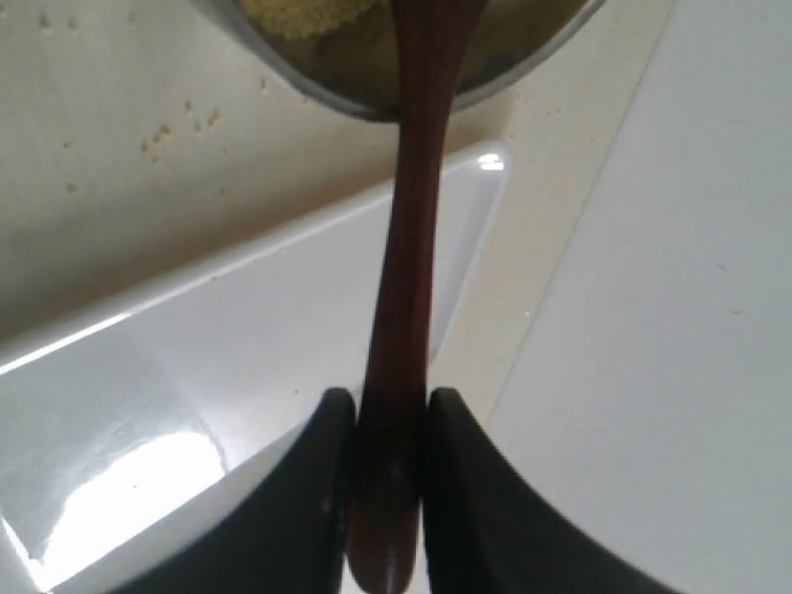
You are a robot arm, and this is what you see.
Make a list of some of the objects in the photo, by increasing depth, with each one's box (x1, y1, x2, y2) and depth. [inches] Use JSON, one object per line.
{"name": "metal bowl", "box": [209, 0, 605, 121], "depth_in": 4.3}
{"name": "white plastic tray", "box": [0, 144, 507, 594], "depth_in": 9.0}

